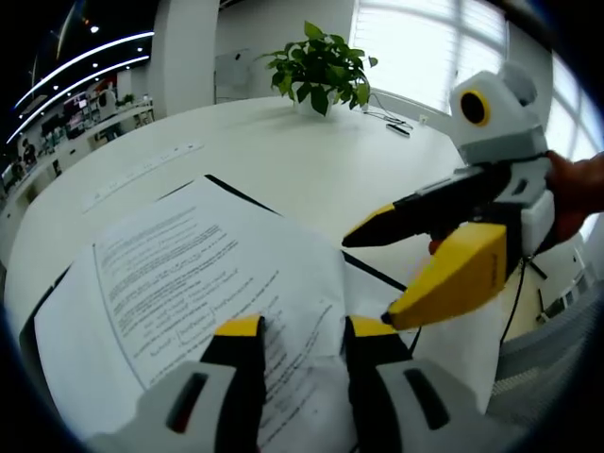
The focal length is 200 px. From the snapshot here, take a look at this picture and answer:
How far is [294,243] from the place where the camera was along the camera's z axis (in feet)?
0.574

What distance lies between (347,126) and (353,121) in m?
0.127

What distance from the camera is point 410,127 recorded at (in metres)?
0.865

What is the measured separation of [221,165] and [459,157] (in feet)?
2.991

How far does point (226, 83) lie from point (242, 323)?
3541 mm

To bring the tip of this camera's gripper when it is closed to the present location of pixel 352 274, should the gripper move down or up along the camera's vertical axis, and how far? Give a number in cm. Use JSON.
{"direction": "up", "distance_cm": 2.0}

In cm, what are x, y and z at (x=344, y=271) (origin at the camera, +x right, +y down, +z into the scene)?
(3.3, 3.6, 15.7)

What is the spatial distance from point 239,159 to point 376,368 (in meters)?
0.339

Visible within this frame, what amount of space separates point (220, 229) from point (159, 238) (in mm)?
68

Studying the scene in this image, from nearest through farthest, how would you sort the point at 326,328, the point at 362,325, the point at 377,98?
the point at 362,325, the point at 326,328, the point at 377,98

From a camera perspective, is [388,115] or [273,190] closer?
[273,190]

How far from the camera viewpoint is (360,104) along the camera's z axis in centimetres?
63.4

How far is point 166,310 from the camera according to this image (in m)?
0.111

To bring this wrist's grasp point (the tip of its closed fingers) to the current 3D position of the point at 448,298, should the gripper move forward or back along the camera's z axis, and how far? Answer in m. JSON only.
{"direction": "back", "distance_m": 0.072}

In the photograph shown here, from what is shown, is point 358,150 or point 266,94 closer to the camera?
point 358,150

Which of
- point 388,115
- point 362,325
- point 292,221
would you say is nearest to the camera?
point 362,325

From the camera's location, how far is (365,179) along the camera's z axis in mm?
303

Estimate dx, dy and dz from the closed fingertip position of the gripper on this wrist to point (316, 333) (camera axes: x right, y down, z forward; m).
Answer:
(0.004, 0.011, 0.001)

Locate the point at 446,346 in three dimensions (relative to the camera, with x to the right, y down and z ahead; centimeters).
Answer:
(12.3, 10.4, 11.4)

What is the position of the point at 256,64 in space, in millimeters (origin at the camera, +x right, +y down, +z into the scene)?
(-684, -2300, 2074)

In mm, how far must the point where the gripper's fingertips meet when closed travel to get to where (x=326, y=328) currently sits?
15

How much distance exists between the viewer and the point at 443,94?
4.369ft

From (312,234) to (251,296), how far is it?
0.287 ft

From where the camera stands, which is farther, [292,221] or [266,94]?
[266,94]

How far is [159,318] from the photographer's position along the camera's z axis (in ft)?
0.344

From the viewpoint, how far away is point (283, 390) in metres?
0.086

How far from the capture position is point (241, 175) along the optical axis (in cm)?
27.5
